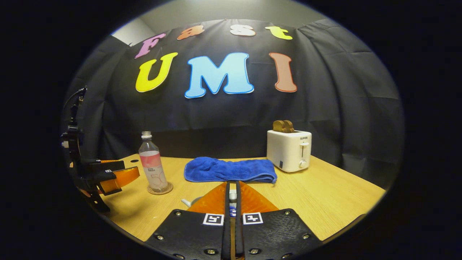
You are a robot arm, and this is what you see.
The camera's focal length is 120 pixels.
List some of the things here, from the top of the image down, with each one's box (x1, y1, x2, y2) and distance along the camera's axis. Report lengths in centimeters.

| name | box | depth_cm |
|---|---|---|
| blue letter m | [185, 52, 254, 99] | 57.5 |
| yellow letter u | [135, 52, 178, 92] | 51.0 |
| white toaster | [267, 130, 312, 172] | 36.7 |
| clear plastic bottle | [139, 131, 169, 193] | 24.1 |
| blue towel | [184, 157, 277, 183] | 41.9 |

